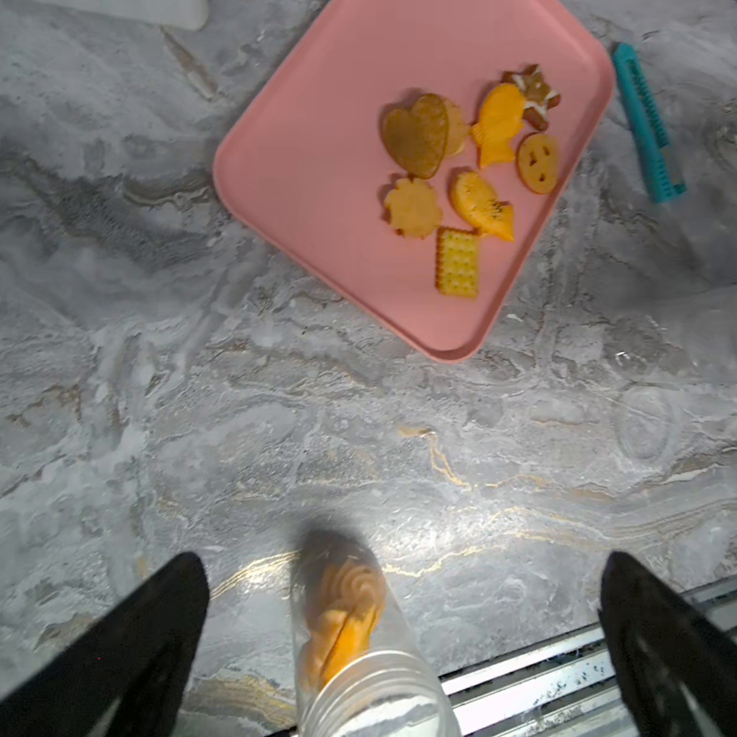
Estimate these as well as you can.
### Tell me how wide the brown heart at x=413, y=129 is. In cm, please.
That'd be about 4.8 cm.

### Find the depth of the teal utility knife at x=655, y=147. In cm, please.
It's 37.9 cm away.

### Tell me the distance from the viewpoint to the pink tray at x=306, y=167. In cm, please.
Roughly 29.1 cm from the viewpoint.

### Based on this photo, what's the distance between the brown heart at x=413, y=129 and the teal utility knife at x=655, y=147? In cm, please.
Looks like 24.0 cm.

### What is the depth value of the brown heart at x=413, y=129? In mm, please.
About 296 mm from the camera.

